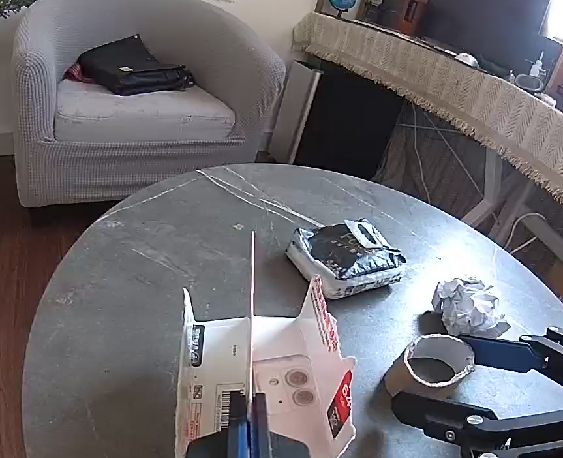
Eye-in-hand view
Please tell me the depth of the point at (15,58) as seen from the camera. Report lengths in inches. Digits only. Answer: 26.8
Is the point at (278,44) nearer to the point the photo was taken from than the point at (5,387)? (Y/N) Answer: N.
Report the depth value at the point at (135,199). Report lengths in inches. Digits only. Answer: 11.4
What's the range from the camera to the point at (55,319) (inches)? Digits only. Answer: 7.0
Between the point at (9,178) and the point at (200,190), what's closest to the camera? Answer: point at (200,190)
